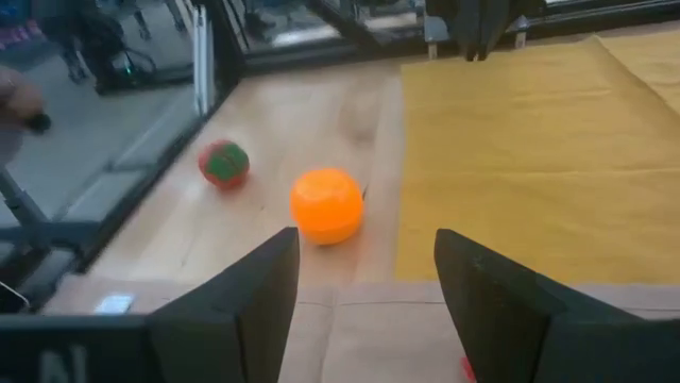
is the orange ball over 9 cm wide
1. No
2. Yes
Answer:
1.
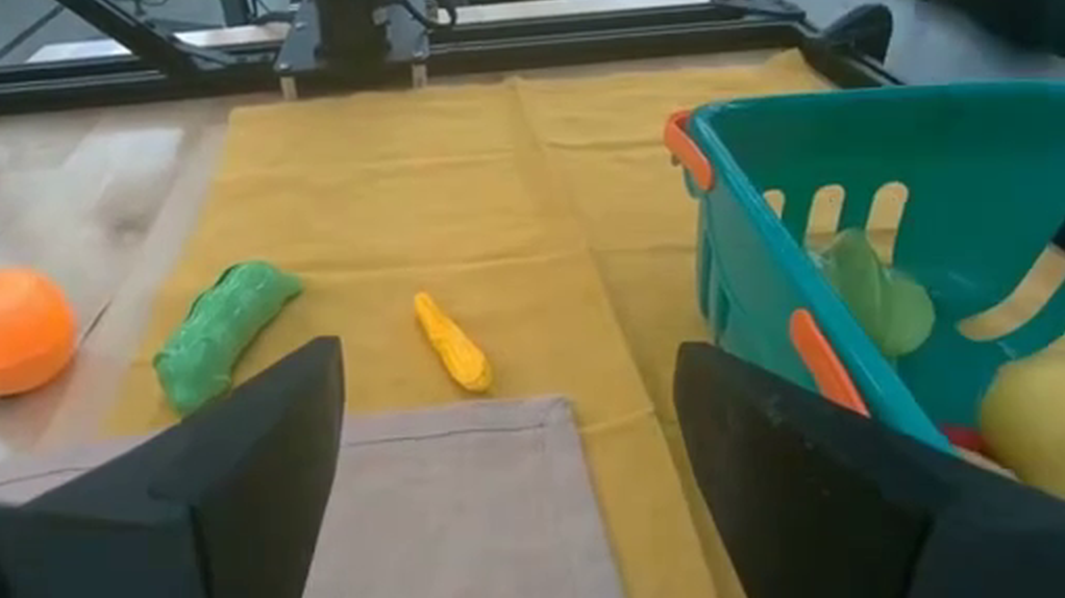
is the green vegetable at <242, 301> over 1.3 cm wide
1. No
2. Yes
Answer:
2.
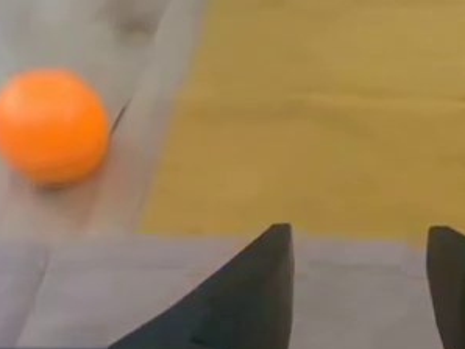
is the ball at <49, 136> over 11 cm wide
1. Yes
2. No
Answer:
2.
